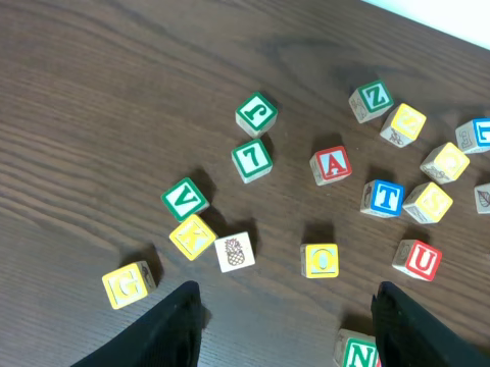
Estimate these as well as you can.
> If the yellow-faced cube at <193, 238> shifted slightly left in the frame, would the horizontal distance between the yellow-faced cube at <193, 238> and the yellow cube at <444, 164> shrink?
no
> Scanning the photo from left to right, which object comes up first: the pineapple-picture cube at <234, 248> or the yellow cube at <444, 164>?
the pineapple-picture cube
